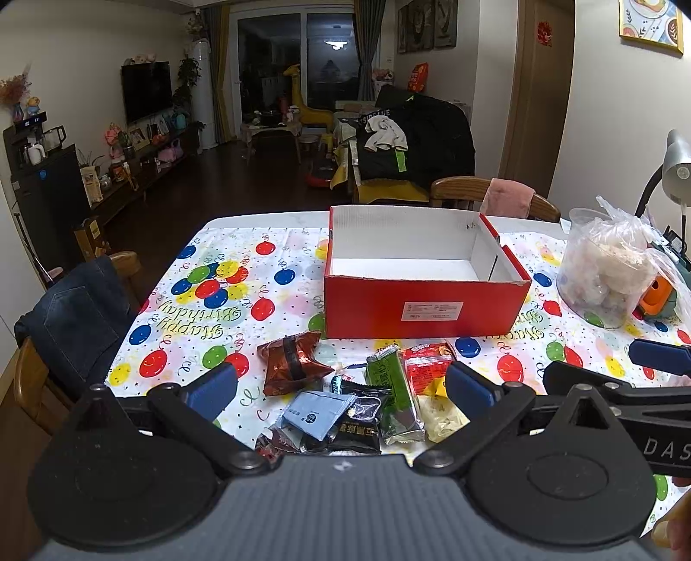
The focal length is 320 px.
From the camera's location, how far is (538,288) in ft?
1.794

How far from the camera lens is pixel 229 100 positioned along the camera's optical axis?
4184mm

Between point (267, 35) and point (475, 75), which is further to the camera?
point (267, 35)

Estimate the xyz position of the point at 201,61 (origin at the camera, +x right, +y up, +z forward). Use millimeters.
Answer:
(-2033, 3268, 3491)

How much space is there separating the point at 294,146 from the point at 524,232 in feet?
12.774

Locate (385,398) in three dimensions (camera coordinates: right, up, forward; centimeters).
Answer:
(4.8, -12.2, 33.9)

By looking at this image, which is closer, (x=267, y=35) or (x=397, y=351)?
(x=397, y=351)

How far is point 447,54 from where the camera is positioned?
6.925 feet

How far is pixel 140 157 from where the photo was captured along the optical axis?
2.628 metres

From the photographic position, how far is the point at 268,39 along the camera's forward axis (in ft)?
12.157

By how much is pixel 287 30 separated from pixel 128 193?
339.6 cm

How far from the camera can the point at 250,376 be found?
39.9 centimetres

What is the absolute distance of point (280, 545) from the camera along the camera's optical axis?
3.8cm

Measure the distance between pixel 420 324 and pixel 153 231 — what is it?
97.94 inches

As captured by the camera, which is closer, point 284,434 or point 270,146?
point 284,434

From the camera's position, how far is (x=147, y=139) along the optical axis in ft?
9.897

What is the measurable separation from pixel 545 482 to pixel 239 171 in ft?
12.132

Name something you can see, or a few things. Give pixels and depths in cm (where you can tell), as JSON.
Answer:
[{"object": "brown packet", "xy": [291, 362], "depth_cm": 35.8}, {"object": "lamp", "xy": [678, 159]}, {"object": "plastic bag", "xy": [605, 268], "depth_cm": 42.2}, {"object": "black packet", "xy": [362, 424], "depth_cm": 31.8}, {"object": "balloon-print tablecloth", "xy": [242, 297], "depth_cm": 52.6}, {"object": "open red box", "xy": [421, 309], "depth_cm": 41.6}]
